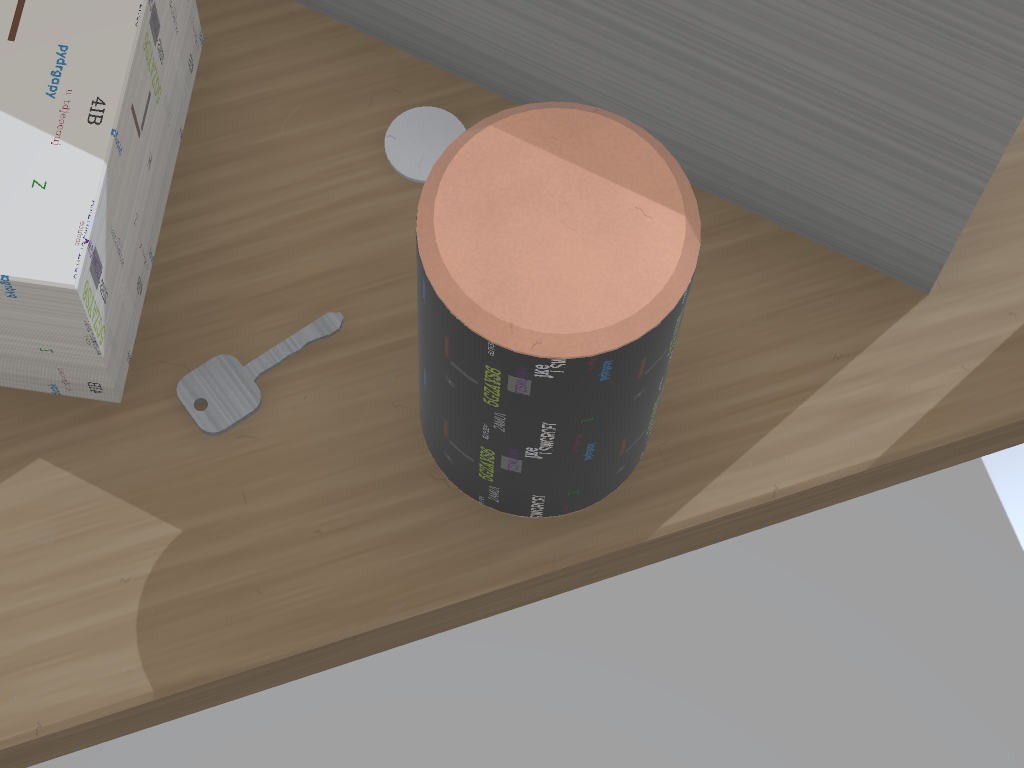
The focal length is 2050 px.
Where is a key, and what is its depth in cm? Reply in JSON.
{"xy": [238, 381], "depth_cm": 58.0}
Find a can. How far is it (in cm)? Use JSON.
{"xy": [549, 303], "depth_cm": 46.2}
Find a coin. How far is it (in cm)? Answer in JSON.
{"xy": [420, 140], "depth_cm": 61.3}
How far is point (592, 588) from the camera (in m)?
1.298
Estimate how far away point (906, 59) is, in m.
0.507
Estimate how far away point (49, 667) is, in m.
0.550
